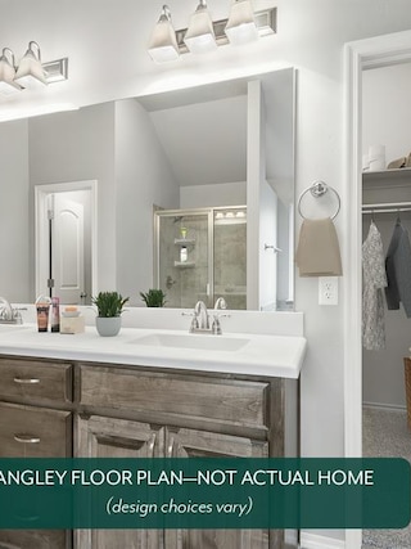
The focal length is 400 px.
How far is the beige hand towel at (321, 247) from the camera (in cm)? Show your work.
Opposite edges: (318, 219), (318, 276)
True span ≈ 23.9 cm
Span in the image = 276 - 219 = 57 px
Depth = focal length * true span / span in the image = 400 * 23.9 / 57 = 167.7 cm
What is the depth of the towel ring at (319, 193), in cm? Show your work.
Opposite edges: (297, 201), (341, 200)
True span ≈ 19.3 cm
Span in the image = sqrt((341 - 297)^2 + (201 - 200)^2) = 44 px
Depth = focal length * true span / span in the image = 400 * 19.3 / 44 = 175.5 cm
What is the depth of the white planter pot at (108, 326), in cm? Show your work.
Opposite edges: (95, 326), (121, 326)
True span ≈ 11.5 cm
Span in the image = 121 - 95 = 26 px
Depth = focal length * true span / span in the image = 400 * 11.5 / 26 = 176.9 cm
